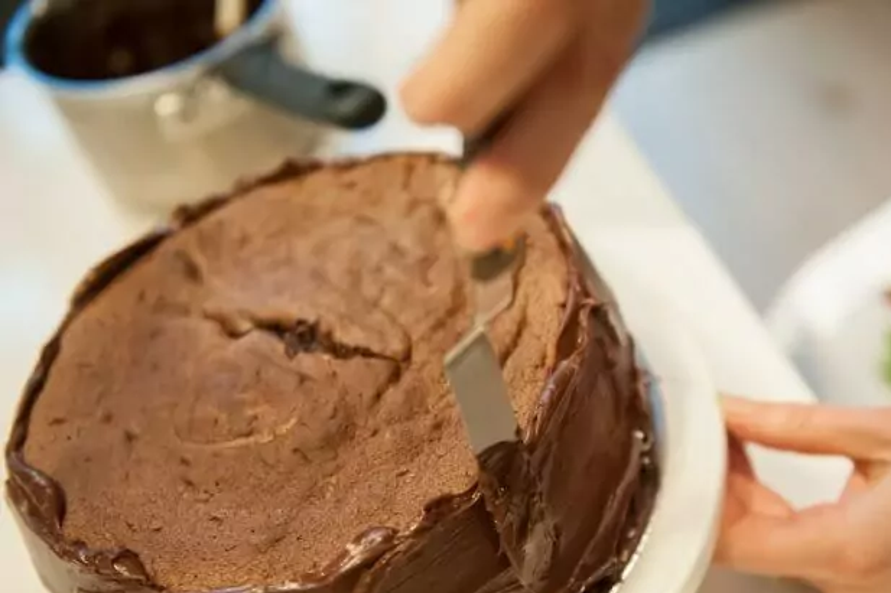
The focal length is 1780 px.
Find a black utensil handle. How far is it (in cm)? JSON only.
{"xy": [302, 88], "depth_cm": 94.7}
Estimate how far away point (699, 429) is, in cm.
81.2
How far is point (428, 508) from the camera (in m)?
0.698
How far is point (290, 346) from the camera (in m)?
0.782
